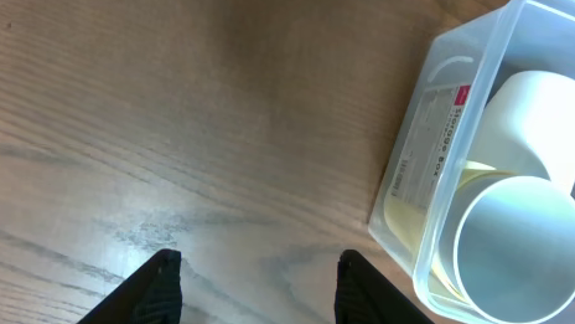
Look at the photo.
fingertips to the white cup at pixel (514, 241) along approach axis ... 10.1 cm
fingertips to the container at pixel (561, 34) along approach axis ... 16.7 cm
the container sideways distance from gripper ... right: 18.4 cm
required lateral move for the white cup at pixel (514, 241) ... right
